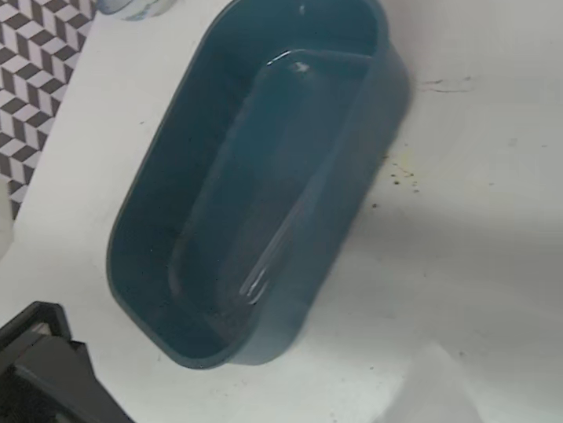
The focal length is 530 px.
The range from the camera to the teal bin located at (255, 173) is 41 cm.
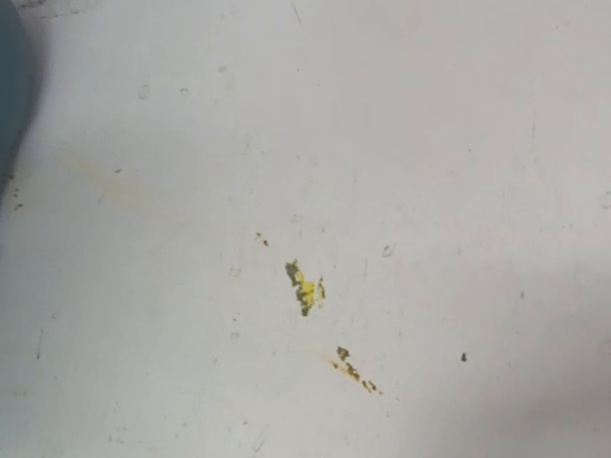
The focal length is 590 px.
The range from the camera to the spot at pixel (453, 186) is 15 cm.
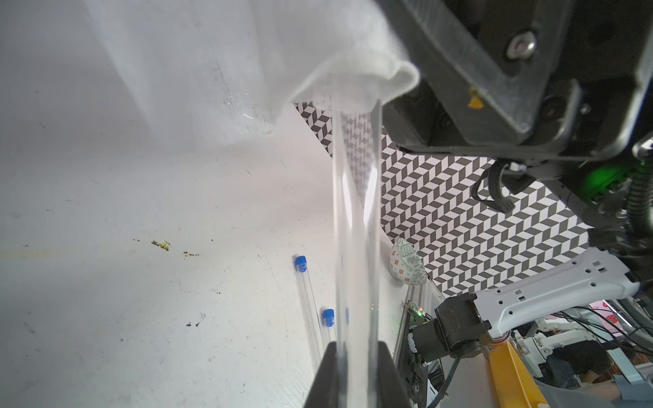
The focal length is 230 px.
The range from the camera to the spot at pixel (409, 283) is 53 cm.
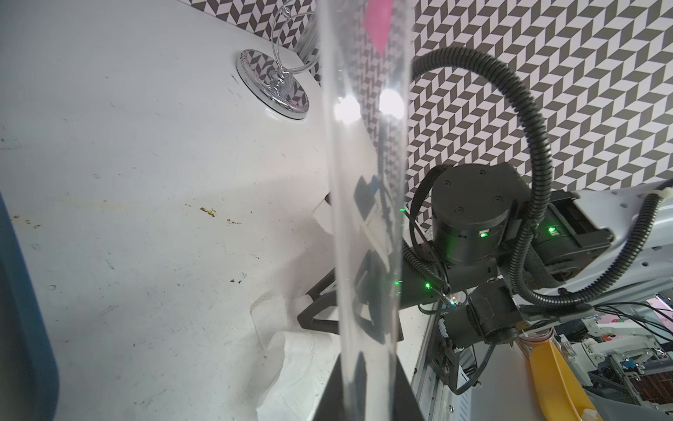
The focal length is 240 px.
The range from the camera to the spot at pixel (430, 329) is 43 cm.
